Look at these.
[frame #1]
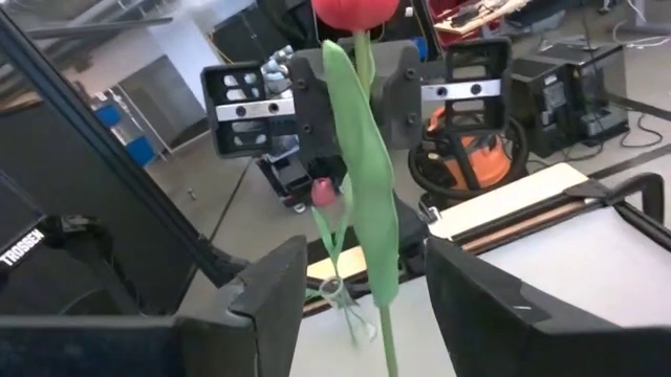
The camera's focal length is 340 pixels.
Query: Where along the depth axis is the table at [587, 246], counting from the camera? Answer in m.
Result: Roughly 0.57 metres.
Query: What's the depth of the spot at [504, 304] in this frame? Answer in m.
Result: Roughly 0.07 metres.
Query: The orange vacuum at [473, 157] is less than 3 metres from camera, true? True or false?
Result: True.
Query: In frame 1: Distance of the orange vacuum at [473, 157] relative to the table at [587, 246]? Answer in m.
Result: Roughly 1.31 metres.
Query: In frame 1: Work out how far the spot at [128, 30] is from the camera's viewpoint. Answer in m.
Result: Roughly 4.58 metres.
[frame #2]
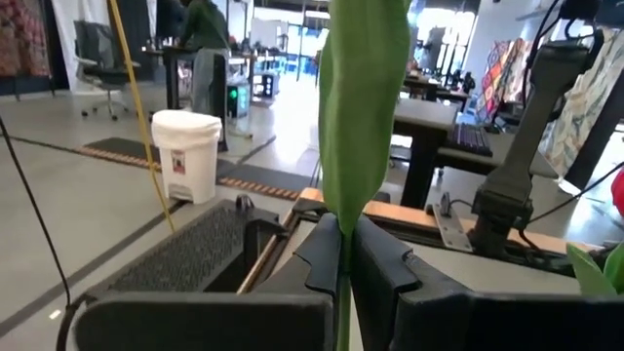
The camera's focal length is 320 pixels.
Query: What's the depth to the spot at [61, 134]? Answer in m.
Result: Roughly 3.25 metres.
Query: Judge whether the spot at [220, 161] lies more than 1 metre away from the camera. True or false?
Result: True.
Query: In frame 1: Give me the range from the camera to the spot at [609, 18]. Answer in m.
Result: Roughly 3.17 metres.
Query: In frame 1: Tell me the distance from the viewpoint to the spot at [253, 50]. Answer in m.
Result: Roughly 4.44 metres.
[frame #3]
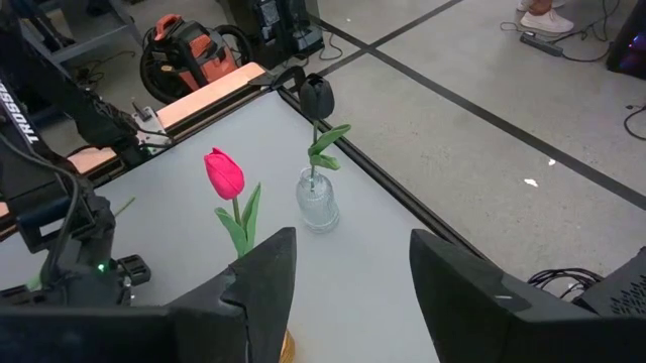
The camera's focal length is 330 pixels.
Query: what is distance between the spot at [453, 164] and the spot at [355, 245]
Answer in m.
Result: Roughly 1.30 metres.
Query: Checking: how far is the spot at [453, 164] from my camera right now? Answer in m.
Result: Roughly 1.68 metres.
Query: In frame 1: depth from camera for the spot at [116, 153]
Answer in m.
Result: Roughly 0.54 metres.
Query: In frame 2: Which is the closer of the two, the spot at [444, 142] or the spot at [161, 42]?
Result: The spot at [444, 142].
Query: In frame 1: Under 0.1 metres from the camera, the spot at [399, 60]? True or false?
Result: False.
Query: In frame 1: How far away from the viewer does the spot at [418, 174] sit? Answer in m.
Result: Roughly 1.96 metres.
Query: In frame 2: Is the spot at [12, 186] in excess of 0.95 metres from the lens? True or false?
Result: True.
